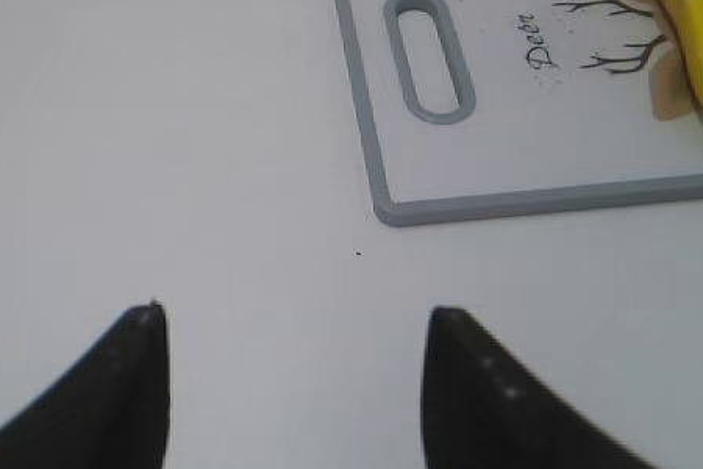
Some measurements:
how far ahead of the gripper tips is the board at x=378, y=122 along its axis ~30.9 centimetres.
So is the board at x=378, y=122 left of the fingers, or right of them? Right.
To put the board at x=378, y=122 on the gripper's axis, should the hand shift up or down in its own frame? Down.
